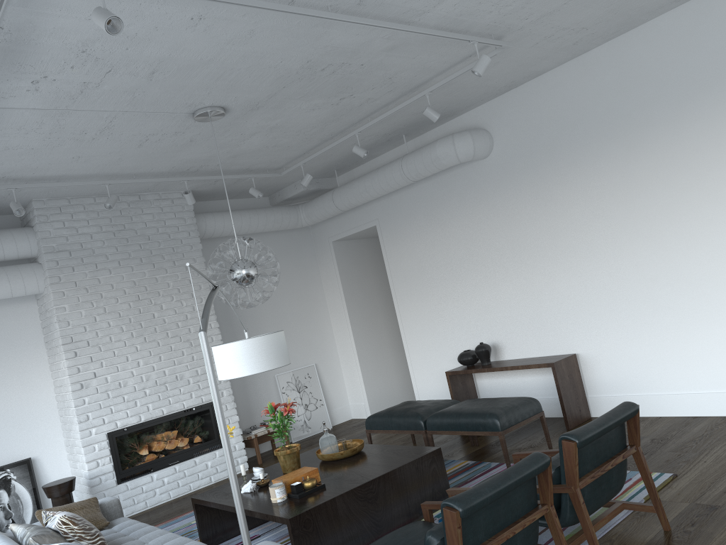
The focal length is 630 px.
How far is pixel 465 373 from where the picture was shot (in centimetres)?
650

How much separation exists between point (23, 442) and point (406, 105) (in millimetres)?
4933

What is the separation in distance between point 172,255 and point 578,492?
5168 millimetres

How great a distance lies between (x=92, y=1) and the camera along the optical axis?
3.03 meters

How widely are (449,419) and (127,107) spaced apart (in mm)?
3478

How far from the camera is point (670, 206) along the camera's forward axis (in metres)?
5.14

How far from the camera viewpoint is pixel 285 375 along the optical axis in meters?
8.17

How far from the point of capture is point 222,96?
4.61m

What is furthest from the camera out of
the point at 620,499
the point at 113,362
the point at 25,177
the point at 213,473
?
the point at 213,473

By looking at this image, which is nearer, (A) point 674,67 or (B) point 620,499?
(B) point 620,499

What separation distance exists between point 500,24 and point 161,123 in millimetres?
2644

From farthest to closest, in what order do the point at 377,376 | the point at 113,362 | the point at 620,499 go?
the point at 377,376 > the point at 113,362 > the point at 620,499

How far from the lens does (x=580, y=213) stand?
575 cm

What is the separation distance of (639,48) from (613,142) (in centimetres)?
77

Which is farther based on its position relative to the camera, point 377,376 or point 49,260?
point 377,376

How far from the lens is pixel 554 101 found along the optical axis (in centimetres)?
579

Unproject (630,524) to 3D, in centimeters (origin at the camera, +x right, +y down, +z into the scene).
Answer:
(148, 139, 347)

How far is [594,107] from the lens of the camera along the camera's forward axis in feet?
18.1

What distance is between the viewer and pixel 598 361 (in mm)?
5813

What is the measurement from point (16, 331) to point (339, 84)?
13.6ft

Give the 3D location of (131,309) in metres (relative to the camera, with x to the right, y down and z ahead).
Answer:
(-2.40, 0.39, 6.51)

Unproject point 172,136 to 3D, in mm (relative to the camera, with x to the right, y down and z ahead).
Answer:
(-1586, -1131, 5239)

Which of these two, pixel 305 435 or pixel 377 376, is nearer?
pixel 305 435
